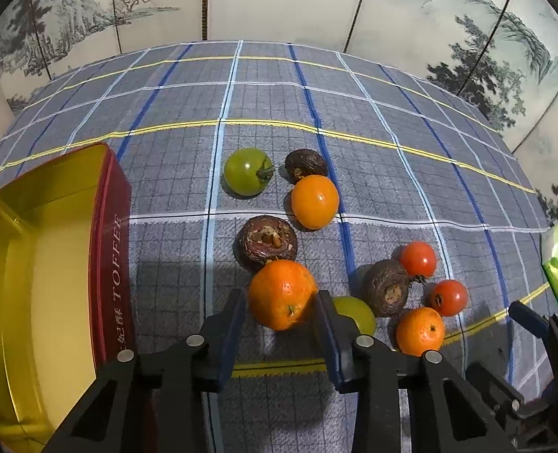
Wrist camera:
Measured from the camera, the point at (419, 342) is 12.0 cm away.
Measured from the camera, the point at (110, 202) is 12.7 cm away.
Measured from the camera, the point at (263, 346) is 13.1 cm away.
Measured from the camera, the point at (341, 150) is 22.8 cm away.
